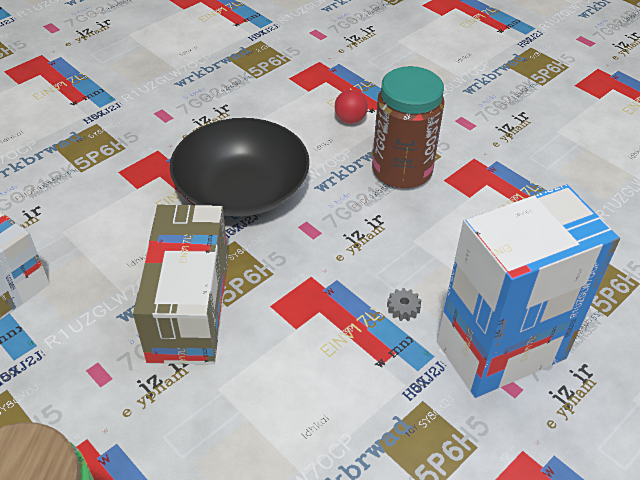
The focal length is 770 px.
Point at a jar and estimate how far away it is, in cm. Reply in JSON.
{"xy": [407, 126], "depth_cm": 77.5}
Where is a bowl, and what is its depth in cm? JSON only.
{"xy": [240, 165], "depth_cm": 86.2}
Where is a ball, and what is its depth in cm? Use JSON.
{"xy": [351, 106], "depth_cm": 89.0}
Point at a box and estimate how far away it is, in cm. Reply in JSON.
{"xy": [182, 285], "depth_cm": 65.6}
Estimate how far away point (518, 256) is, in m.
0.565
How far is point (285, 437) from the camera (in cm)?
64.4
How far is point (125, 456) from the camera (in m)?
0.631
